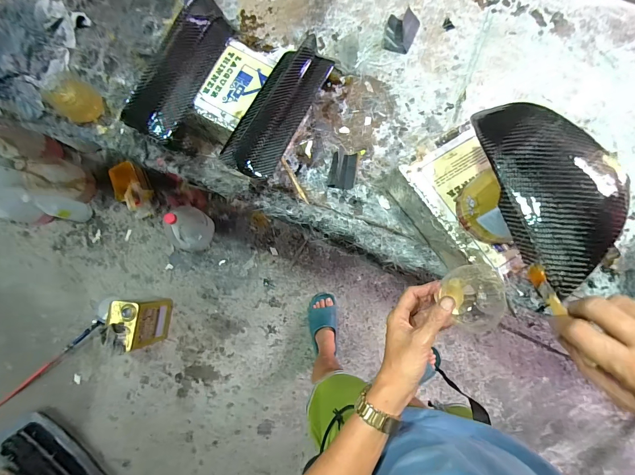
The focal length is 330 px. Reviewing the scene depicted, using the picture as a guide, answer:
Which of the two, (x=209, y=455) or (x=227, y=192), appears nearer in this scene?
(x=227, y=192)

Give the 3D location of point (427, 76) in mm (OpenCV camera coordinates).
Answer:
(223, -327, 662)

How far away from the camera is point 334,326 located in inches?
49.22

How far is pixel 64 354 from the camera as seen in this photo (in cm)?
127.2

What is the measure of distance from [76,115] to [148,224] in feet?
2.504

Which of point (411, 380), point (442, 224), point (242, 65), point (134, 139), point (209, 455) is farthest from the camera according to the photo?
point (209, 455)

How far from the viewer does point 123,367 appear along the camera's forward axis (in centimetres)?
126.7

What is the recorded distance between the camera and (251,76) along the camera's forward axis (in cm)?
56.8

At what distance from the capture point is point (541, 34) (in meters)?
0.647

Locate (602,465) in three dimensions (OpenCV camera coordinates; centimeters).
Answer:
(103.0, 82.3, 118.0)

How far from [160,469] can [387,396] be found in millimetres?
1324

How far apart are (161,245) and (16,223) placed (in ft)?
1.870

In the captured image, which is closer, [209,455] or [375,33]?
[375,33]

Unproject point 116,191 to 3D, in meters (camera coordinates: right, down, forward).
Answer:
(-0.778, -0.177, 1.264)

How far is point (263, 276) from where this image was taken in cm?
132.4

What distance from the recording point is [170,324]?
1.304 meters

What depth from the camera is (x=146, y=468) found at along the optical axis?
1.242 m

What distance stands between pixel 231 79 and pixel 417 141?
33.6 cm

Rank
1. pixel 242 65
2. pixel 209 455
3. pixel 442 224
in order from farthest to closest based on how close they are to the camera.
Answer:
1. pixel 209 455
2. pixel 242 65
3. pixel 442 224

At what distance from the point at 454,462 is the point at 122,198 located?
53.57 inches

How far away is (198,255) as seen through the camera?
1325mm

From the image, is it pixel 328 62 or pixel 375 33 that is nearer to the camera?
pixel 328 62

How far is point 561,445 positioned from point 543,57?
1.294 m
